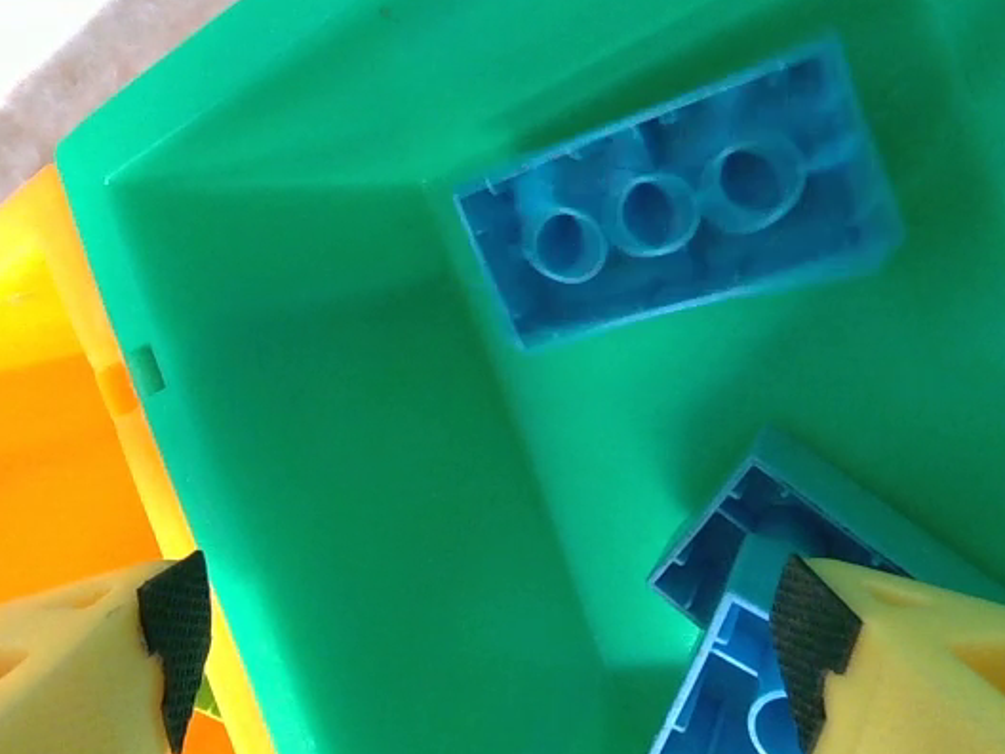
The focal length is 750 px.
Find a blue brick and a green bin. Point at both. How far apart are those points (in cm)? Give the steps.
Blue brick: pixel (743, 187), depth ≈ 11.4 cm
Green bin: pixel (434, 511), depth ≈ 13.7 cm
Offset across the image ≈ 7.4 cm
Depth offset = 13.7 − 11.4 = 2.3 cm
Straight-line distance = √(offset across the image² + depth offset²) = √(7.4² + 2.3²) = 7.7 cm
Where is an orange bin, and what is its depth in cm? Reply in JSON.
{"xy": [19, 476], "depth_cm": 19.5}
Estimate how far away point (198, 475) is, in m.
0.103
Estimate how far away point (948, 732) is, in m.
0.060
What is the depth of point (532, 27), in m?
0.111
